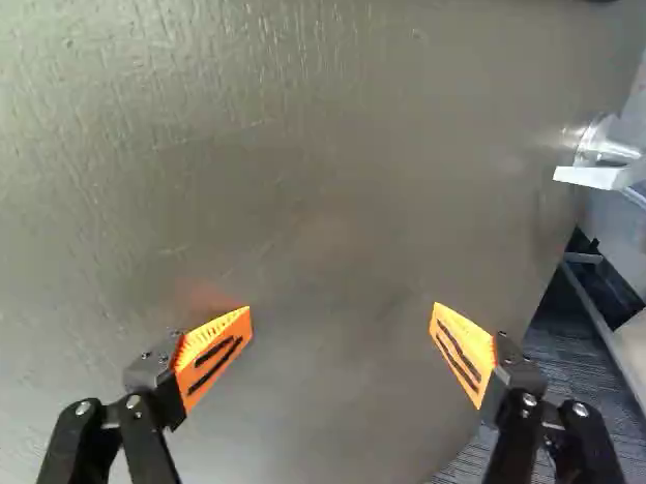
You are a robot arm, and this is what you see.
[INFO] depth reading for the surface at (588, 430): 8.2 cm
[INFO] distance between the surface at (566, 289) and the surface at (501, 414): 184.2 cm
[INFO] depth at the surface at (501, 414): 10.3 cm
